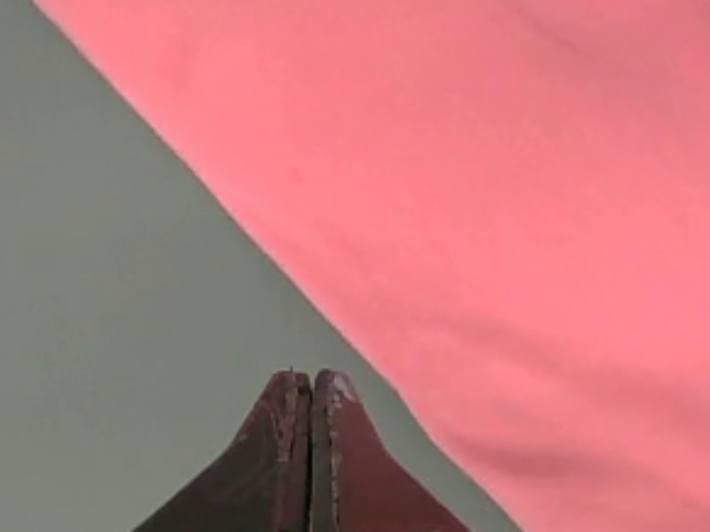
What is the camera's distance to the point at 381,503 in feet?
0.305

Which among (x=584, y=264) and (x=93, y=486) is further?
(x=93, y=486)

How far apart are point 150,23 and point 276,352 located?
11.7 cm

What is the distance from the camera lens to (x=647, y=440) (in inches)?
10.53

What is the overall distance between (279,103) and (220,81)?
0.076 ft

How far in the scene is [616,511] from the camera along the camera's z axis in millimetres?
276

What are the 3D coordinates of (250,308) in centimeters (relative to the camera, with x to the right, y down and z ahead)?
(-3.6, 1.5, 32.5)

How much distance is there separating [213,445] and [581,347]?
0.472ft

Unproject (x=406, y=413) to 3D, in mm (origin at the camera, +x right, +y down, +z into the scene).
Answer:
(16, 47, 303)

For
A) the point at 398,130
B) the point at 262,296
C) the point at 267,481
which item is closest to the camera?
the point at 267,481

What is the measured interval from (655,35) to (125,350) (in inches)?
8.43

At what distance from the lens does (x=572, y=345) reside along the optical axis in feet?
0.886

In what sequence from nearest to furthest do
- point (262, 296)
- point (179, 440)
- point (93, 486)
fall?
point (262, 296)
point (179, 440)
point (93, 486)

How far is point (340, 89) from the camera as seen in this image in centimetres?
28.4

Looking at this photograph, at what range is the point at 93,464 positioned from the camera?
373 mm

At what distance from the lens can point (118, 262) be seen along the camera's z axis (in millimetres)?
346

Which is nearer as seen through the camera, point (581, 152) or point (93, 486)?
point (581, 152)

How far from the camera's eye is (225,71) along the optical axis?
0.993 ft

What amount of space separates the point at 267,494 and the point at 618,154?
0.605 ft

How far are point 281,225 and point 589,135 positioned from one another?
0.101 m

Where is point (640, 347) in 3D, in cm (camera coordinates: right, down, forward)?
(7.7, 2.2, 26.2)

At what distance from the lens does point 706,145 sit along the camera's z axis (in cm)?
24.5

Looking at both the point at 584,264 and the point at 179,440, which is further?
the point at 179,440
